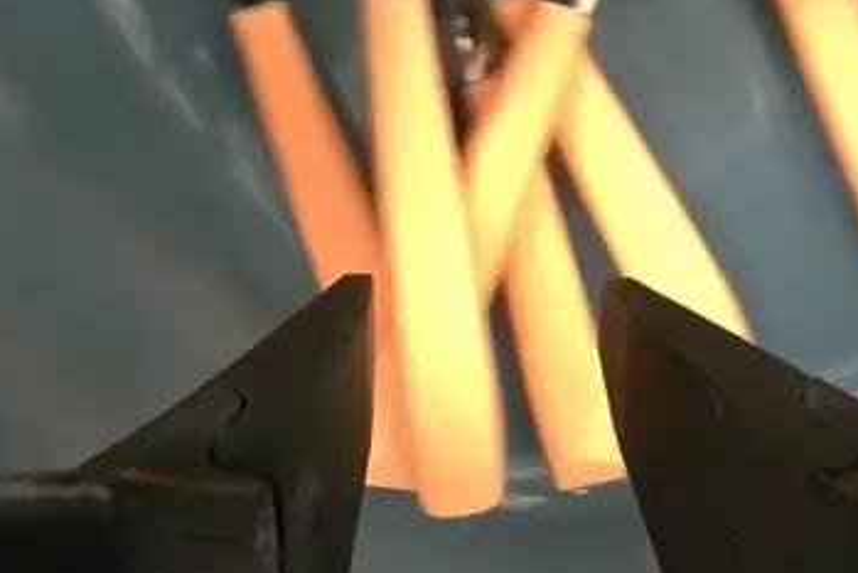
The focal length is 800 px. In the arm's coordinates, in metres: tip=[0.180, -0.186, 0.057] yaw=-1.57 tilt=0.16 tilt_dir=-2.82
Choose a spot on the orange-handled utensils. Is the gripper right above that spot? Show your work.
Orange-handled utensils: pixel (436, 212)
Where the gripper would land: (464, 181)
Gap right in the image ≈ -0.006 m
Gap up in the image ≈ -0.004 m
Image right, in the arm's axes = (cos(yaw), sin(yaw)) = (cos(-1.57), sin(-1.57)) = (0.001, -1.000)
Image up, in the arm's axes = (-sin(yaw), cos(yaw)) = (1.000, 0.001)
Move = gap right × image right + gap up × image up = -0.006 × (0.001, -1.000) + (-0.004) × (1.000, 0.001) = (-0.004, 0.006) m
Target = tip + move = (0.180, -0.186) + (-0.004, 0.006) = (0.176, -0.180) m
Distance to move = √((-0.004)² + 0.006²) = 0.007 m
Lined up (within 0.02 m)? 0.007 < 0.02, so yes
